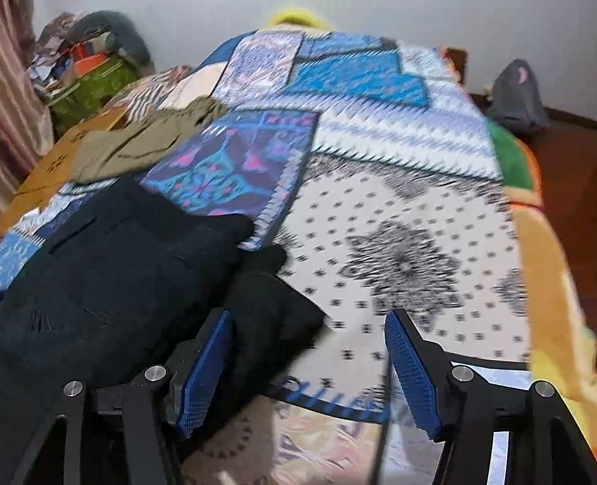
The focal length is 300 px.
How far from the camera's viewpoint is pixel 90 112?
1.25 metres

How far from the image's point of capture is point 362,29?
1.21m

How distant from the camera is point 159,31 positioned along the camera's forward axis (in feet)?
4.17

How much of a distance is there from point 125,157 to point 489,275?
544 mm

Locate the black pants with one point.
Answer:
(113, 270)

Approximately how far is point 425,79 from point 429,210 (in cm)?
28.1

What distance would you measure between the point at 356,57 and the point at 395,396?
1.931ft

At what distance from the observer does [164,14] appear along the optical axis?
46.61 inches

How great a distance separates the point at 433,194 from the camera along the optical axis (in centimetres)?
28.5

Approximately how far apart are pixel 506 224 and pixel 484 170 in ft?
0.26

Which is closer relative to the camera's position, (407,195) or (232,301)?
(232,301)

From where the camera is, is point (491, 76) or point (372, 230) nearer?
point (372, 230)

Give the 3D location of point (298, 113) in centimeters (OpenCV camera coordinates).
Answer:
(-0.1, -16.6, 35.9)

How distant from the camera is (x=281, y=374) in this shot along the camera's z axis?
0.15 meters

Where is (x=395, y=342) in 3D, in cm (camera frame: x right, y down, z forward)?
(3.6, 3.7, 10.2)

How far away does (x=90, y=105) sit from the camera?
3.986 ft

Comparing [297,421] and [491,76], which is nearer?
[297,421]

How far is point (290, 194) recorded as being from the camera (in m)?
0.30
